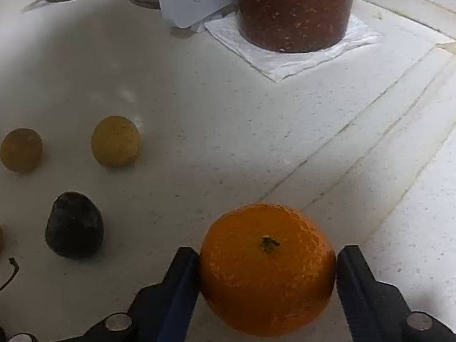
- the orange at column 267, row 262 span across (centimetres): 4
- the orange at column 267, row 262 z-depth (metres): 0.10
